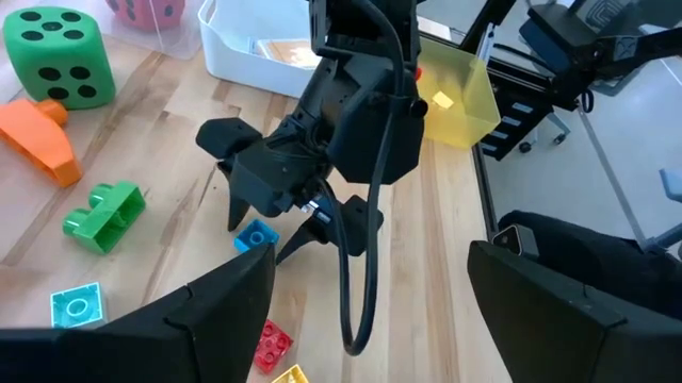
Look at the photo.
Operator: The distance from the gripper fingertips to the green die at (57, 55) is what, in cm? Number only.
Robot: 40.7
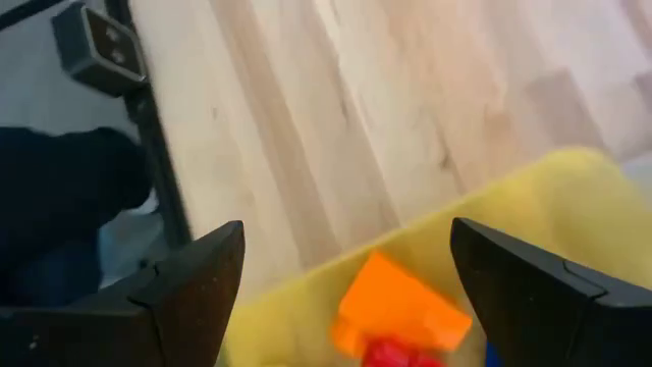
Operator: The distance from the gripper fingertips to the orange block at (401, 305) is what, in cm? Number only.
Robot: 9.0
